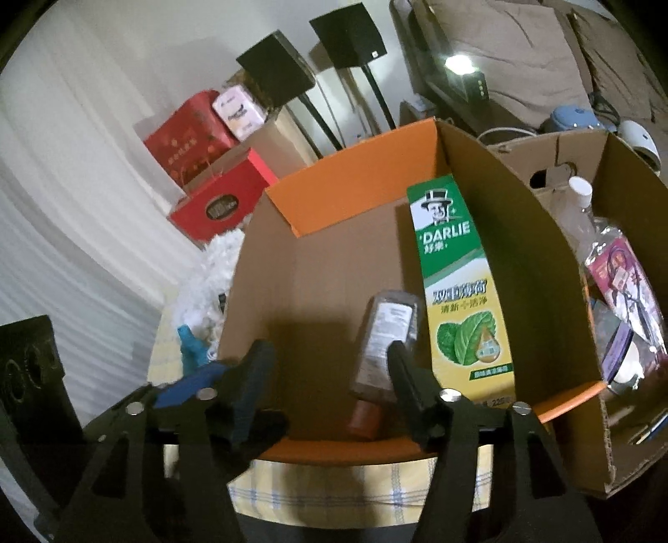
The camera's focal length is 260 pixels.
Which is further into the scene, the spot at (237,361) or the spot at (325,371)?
The spot at (325,371) is farther.
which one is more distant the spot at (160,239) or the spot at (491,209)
It would be the spot at (160,239).
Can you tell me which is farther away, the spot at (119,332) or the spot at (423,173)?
Farther: the spot at (119,332)
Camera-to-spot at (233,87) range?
54 centimetres from the camera.
